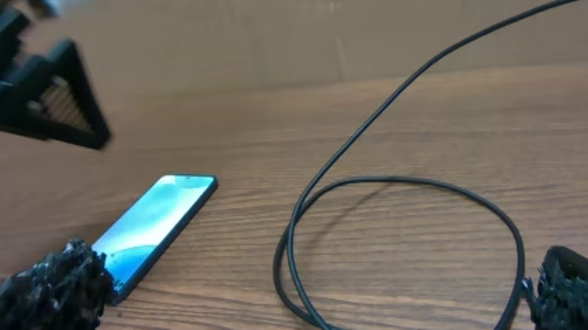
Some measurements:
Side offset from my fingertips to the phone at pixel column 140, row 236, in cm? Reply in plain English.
The side offset from the fingertips to the phone at pixel column 140, row 236 works out to 17.0 centimeters left.

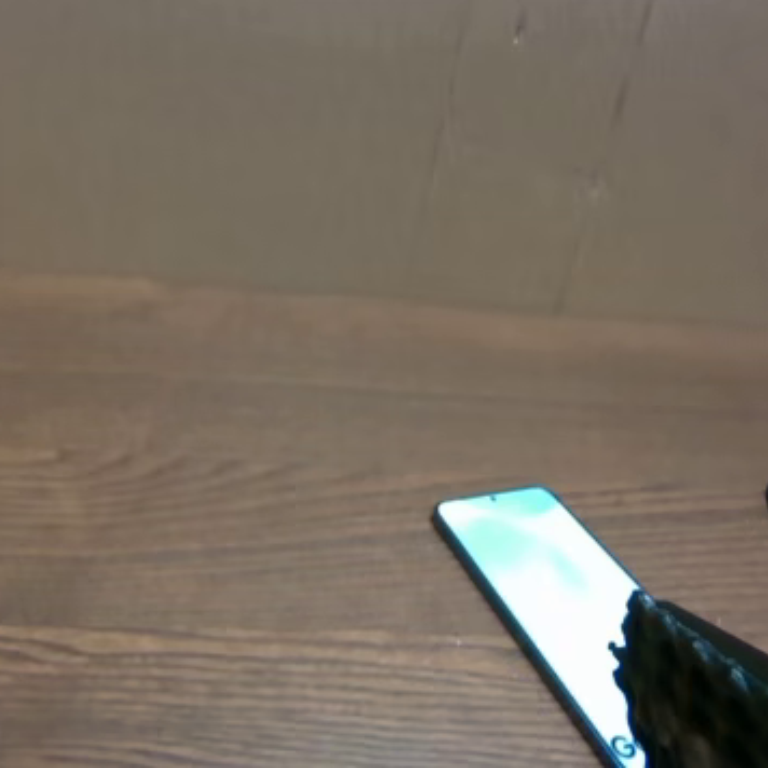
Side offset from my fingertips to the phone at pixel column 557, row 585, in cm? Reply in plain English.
The side offset from the fingertips to the phone at pixel column 557, row 585 works out to 12.4 centimeters right.

